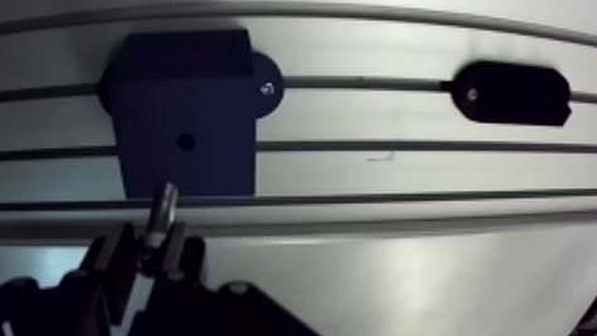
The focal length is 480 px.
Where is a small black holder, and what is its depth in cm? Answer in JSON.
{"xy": [187, 89], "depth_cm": 23.2}
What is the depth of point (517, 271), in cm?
42.1
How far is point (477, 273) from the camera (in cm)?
41.8
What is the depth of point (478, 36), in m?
0.283
